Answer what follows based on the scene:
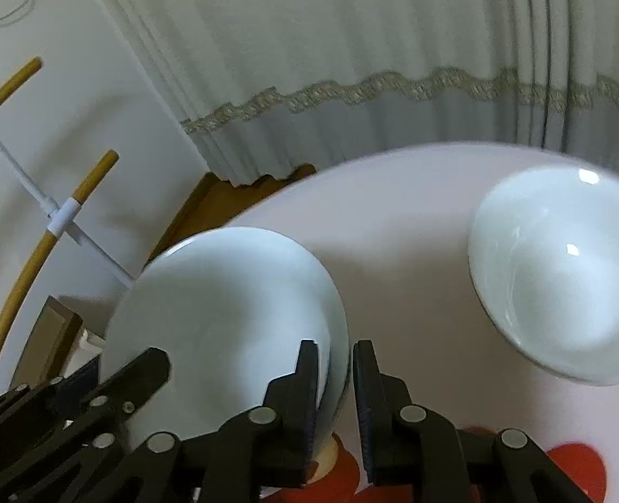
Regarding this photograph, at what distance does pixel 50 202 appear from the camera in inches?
32.64

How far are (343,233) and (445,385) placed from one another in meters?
0.131

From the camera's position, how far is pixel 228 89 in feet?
3.914

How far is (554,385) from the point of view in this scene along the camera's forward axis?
12.8 centimetres

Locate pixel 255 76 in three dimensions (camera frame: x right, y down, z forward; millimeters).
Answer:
(-209, -653, 1110)

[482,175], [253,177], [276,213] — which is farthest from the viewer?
[253,177]

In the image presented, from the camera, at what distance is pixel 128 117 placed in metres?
1.302

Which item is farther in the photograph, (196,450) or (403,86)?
(403,86)

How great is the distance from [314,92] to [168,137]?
2.821 feet

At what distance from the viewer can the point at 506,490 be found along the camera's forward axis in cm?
4.5

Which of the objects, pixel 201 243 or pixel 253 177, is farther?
pixel 253 177

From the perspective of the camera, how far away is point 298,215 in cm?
27.3

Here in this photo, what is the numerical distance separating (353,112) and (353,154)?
0.719ft

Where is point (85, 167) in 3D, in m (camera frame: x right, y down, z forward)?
(-0.974, -0.369, 1.167)

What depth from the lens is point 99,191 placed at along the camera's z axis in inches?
49.07

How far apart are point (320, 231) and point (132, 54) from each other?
159.5 centimetres

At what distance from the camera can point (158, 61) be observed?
3.657ft

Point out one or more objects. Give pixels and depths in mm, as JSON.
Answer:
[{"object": "counter", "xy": [408, 234], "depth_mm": 222}, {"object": "small white bowl", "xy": [577, 277], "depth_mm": 143}]
